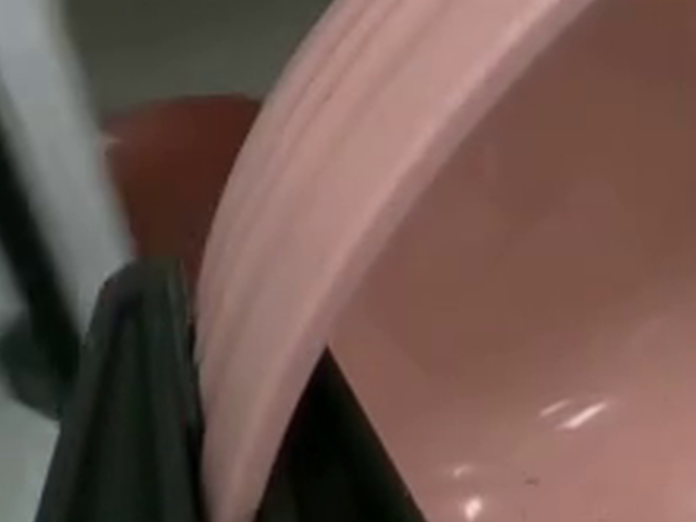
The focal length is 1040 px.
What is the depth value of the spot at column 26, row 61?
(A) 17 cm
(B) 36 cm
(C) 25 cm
(A)
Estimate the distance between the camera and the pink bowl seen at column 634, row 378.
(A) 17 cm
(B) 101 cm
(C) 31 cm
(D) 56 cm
(A)
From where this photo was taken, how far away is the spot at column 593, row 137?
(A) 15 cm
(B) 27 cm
(A)
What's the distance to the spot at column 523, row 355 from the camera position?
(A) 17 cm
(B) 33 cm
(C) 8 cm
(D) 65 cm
(A)
